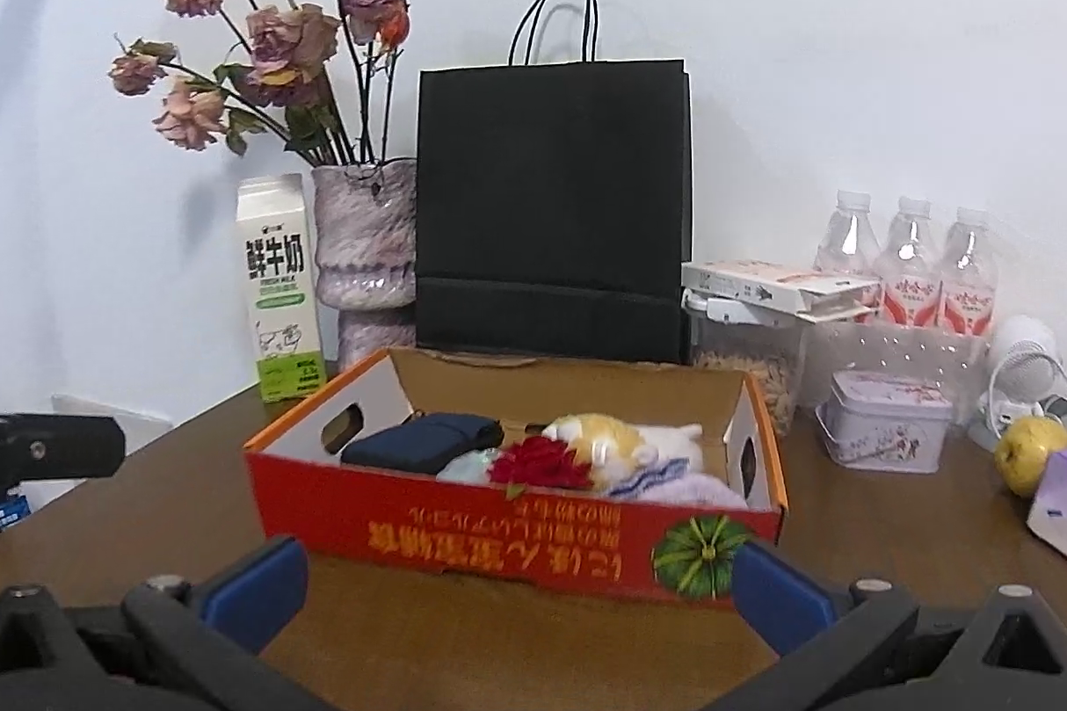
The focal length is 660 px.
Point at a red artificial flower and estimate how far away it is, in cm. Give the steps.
Position in the image: (542, 462)
Edges: (497, 458), (588, 465)
Apparent span = sqrt((588 - 497)^2 + (465 - 458)^2) = 91 px
Physical span: about 5.2 cm
Depth = focal length * physical span / apparent span = 660 * 5.2 / 91 = 37.7 cm
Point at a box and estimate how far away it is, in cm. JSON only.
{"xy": [273, 228], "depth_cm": 61.5}
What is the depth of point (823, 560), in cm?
39.2
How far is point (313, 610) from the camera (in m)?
0.359
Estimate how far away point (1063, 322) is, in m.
0.512
